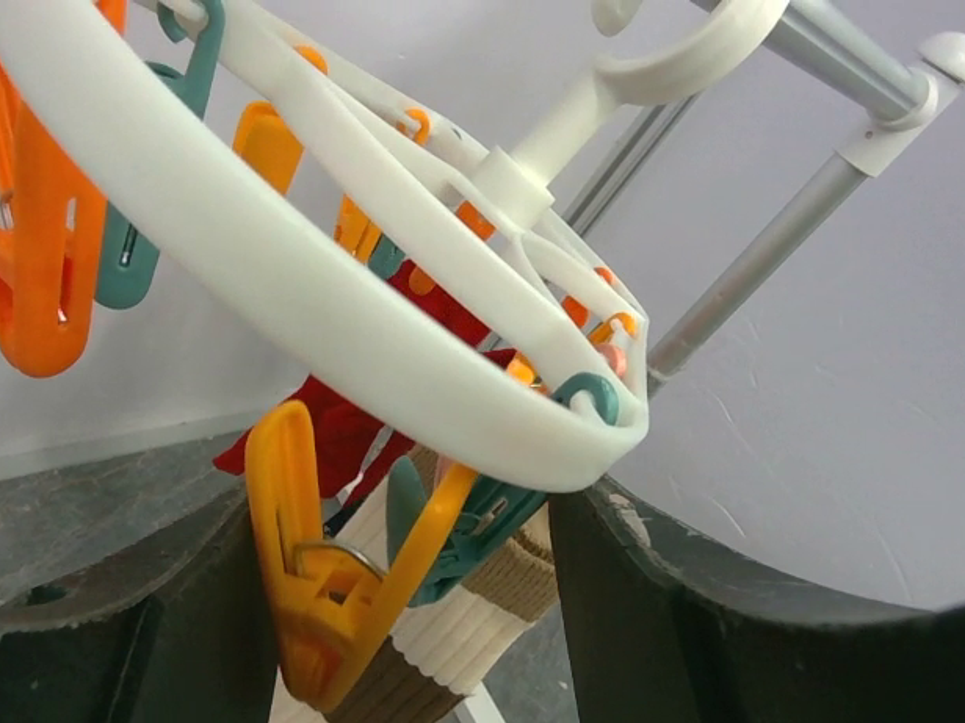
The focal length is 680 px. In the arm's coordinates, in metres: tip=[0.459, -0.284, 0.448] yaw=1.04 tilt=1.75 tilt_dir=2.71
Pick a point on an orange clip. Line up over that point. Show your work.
Orange clip: pixel (336, 598)
Going straight down, the gripper lands: below the picture
Offset right in the picture ≈ -0.017 m
Offset up in the picture ≈ -0.040 m, ignoring height (the point only appears above the landing spot because of the viewpoint)
Picture right, in the arm's axes = (cos(yaw), sin(yaw)) = (cos(1.04), sin(1.04)) = (0.506, 0.862)
Picture up, in the arm's axes = (-sin(yaw), cos(yaw)) = (-0.862, 0.506)
Move = offset right * picture right + offset up * picture up = -0.017 * (0.506, 0.862) + (-0.040) * (-0.862, 0.506) = (0.026, -0.035) m
New position = tip + move = (0.459, -0.284) + (0.026, -0.035) = (0.485, -0.319) m
Distance to move = sqrt(0.026^2 + (-0.035)^2) = 0.044 m
Already lined up (within 0.02 m)? 0.044 >= 0.02, so no
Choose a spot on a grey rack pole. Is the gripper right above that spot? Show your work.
Grey rack pole: pixel (838, 179)
Going straight down, the gripper lands: below the picture
Offset right in the picture ≈ 0.195 m
Offset up in the picture ≈ 0.219 m
Picture right, in the arm's axes = (cos(yaw), sin(yaw)) = (cos(1.04), sin(1.04)) = (0.506, 0.862)
Picture up, in the arm's axes = (-sin(yaw), cos(yaw)) = (-0.862, 0.506)
Move = offset right * picture right + offset up * picture up = 0.195 * (0.506, 0.862) + 0.219 * (-0.862, 0.506) = (-0.090, 0.279) m
New position = tip + move = (0.459, -0.284) + (-0.090, 0.279) = (0.369, -0.005) m
Distance to move = sqrt((-0.090)^2 + 0.279^2) = 0.293 m
Lined up (within 0.02 m)? 0.293 >= 0.02, so no
